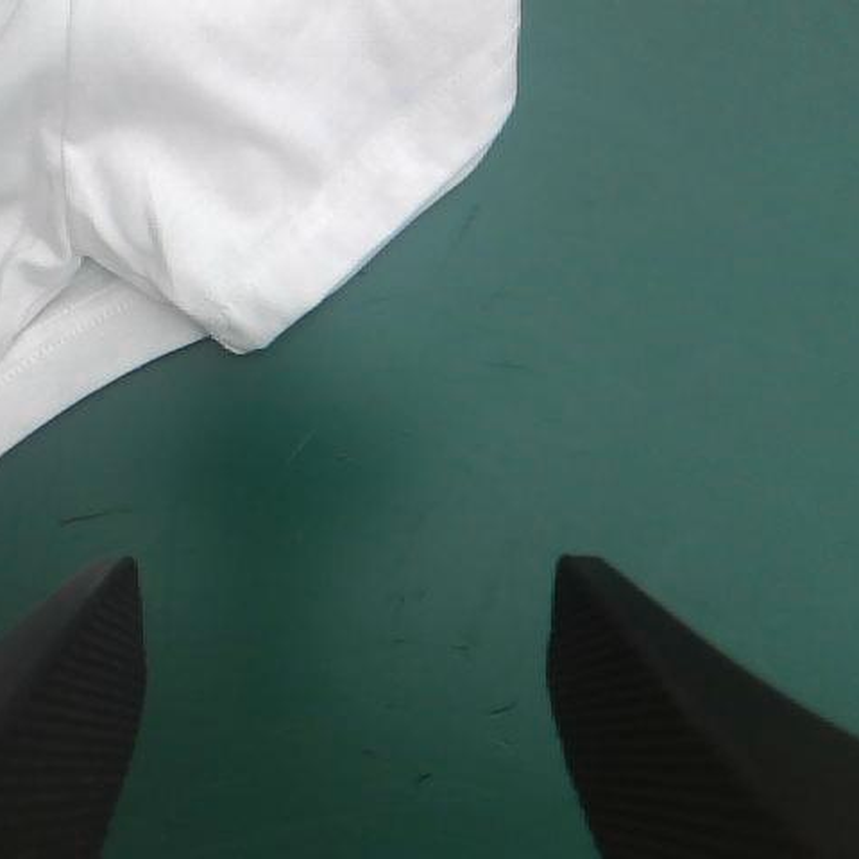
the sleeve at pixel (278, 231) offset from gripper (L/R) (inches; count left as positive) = 0.7
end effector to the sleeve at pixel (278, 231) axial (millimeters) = 153
